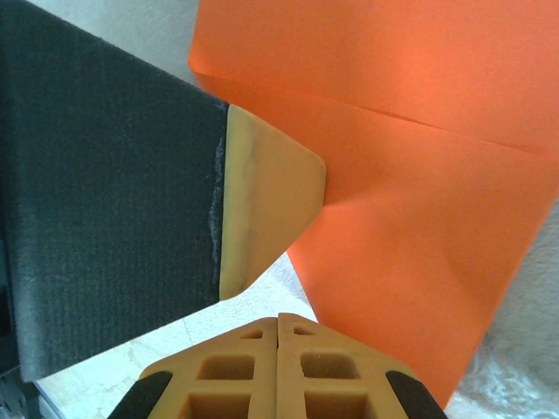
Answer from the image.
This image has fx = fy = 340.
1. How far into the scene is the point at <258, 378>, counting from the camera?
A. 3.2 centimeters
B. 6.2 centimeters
B
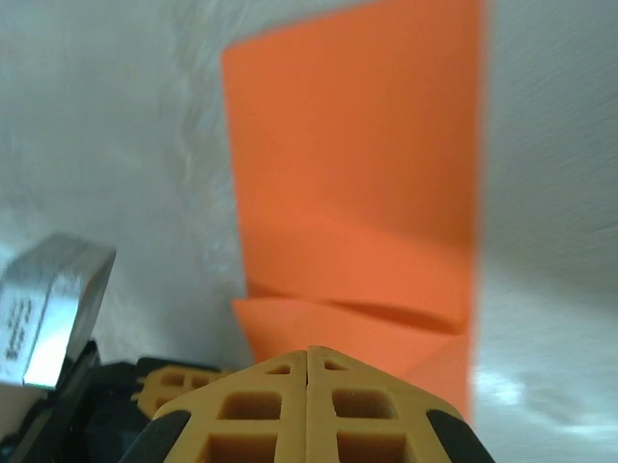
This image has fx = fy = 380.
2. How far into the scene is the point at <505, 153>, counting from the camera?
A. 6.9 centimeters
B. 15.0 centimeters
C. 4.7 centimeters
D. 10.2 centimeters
D
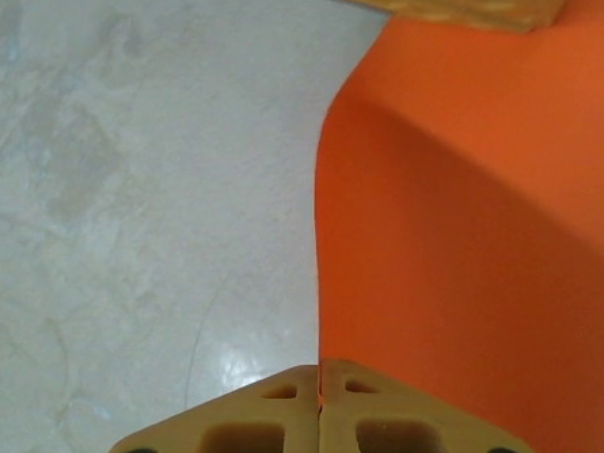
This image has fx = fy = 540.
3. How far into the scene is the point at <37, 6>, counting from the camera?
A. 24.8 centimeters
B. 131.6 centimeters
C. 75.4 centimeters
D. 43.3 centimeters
A
